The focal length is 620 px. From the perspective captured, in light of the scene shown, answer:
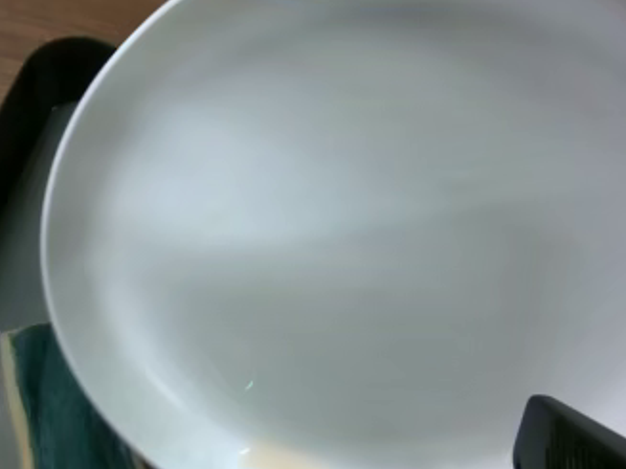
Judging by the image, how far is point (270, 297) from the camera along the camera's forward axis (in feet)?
0.583

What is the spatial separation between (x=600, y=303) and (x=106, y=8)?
10.32 inches

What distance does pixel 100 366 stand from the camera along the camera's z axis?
167 mm

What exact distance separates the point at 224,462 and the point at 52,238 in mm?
83

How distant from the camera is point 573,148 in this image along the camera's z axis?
0.161 meters

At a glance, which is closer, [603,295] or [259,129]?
[259,129]

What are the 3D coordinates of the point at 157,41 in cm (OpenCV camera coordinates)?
(-3.4, -4.3, 13.2)

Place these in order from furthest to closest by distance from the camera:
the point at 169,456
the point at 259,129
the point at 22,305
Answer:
the point at 22,305 → the point at 169,456 → the point at 259,129

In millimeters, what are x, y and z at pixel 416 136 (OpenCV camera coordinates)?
(25, -24, 159)

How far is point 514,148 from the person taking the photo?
16.2cm

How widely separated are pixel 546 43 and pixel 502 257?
0.057 m

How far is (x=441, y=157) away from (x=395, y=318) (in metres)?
0.048

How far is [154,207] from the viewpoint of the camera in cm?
16.0

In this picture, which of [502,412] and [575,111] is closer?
[575,111]

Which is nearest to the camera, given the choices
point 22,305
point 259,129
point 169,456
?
point 259,129

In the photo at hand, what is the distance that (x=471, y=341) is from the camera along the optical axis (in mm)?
185

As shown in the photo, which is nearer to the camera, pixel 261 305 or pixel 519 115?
pixel 519 115

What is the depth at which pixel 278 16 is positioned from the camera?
0.447 feet

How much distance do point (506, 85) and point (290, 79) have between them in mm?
50

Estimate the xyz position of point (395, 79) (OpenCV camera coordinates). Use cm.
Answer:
(1.9, -3.7, 15.1)

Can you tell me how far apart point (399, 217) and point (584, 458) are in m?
0.091

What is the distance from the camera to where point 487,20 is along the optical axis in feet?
0.465

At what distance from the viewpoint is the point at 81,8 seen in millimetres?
303
